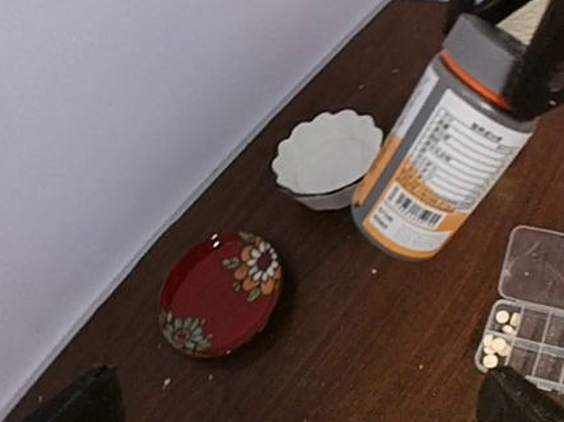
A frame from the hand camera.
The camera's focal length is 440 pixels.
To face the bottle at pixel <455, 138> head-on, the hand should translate 5.9 centimetres to the right and 3.2 centimetres up.
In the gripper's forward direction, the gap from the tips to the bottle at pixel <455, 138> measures 8.9 centimetres.
